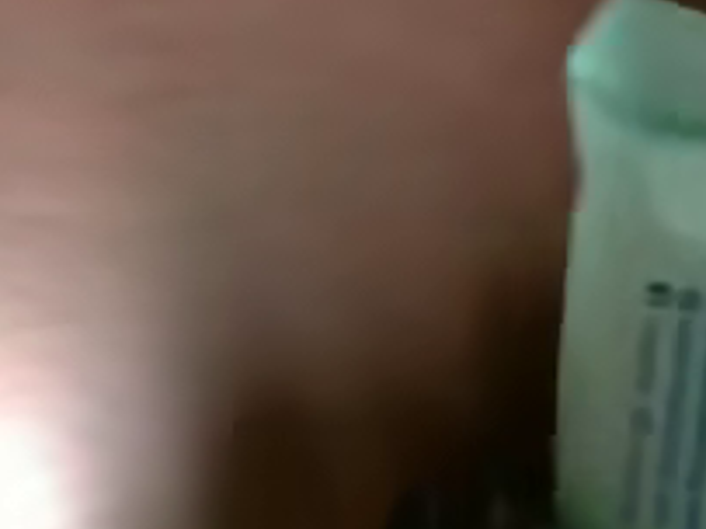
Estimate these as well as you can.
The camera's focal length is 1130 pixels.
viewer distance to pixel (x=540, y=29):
10.1 centimetres
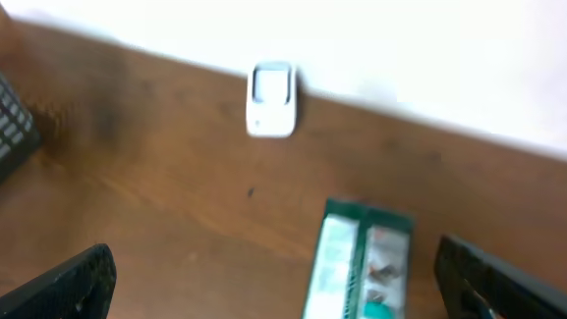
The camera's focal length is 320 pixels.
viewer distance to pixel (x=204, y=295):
46.3 centimetres
